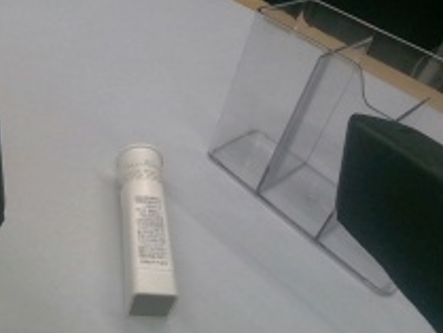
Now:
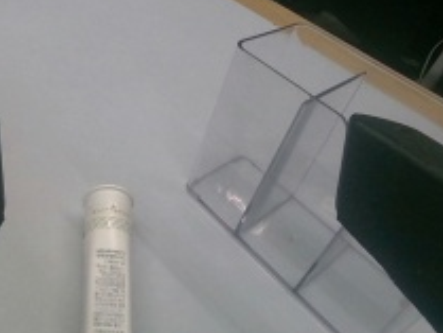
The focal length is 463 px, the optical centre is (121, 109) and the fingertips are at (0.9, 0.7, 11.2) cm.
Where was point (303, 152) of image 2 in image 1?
[313, 124]
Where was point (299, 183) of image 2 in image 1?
[311, 152]
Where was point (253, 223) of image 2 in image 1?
[271, 184]
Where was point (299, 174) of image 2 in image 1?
[310, 144]
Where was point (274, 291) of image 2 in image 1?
[296, 240]
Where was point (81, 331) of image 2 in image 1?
[127, 264]
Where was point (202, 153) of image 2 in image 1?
[219, 127]
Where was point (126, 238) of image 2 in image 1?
[160, 188]
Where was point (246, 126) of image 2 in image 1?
[259, 102]
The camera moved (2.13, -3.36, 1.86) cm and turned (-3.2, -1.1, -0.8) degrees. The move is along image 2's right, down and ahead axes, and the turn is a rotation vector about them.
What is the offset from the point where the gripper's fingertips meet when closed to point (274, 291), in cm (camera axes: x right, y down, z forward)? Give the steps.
Same point in image 1: (296, 240)
Lens distortion: small
Without the rotation = (296, 240) rotated by (3.2, 1.1, 0.8) degrees = (302, 216)
Disparity in y = 216 - 291 = -75 px
Pixels from centre = 216 - 109 = 107 px
Depth = (focal length × move down - pixels from centre × move ahead) / disparity = (463 × (-3.36) - 107 × 1.86) / (-75) = (-1555.68 - 199.02) / (-75) = -1754.7 / (-75) = 23.4 cm
Right of the camera = (x - centre x) × depth / focal length = (274 - 121) × 23.4 / 463 = 7.7 cm
Down from the camera = (y - centre y) × depth / focal length = (291 - 109) × 23.4 / 463 = 9.2 cm
Offset = (right, down, depth) - fingertips = (7.7, 9.2, 23.4) - (0.9, 0.7, 11.2) = (6.8, 8.5, 12.2) cm
Would closing now pinch that exact spot? no
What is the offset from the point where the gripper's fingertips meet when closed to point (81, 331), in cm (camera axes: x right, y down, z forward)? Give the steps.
Same point in image 1: (127, 264)
Lens distortion: small
Without the rotation = (127, 264) rotated by (3.2, 1.1, 0.8) degrees = (134, 236)
Disparity in y = 236 - 331 = -95 px
Pixels from centre = 236 - 109 = 127 px
Depth = (focal length × move down - pixels from centre × move ahead) / disparity = (463 × (-3.36) - 127 × 1.86) / (-95) = (-1555.68 - 236.22) / (-95) = -1791.9 / (-95) = 18.9 cm
Right of the camera = (x - centre x) × depth / focal length = (81 - 121) × 18.9 / 463 = -1.6 cm
Down from the camera = (y - centre y) × depth / focal length = (331 - 109) × 18.9 / 463 = 9.1 cm
Offset = (right, down, depth) - fingertips = (-1.6, 9.1, 18.9) - (0.9, 0.7, 11.2) = (-2.5, 8.4, 7.7) cm
Would closing now pinch that exact spot? no
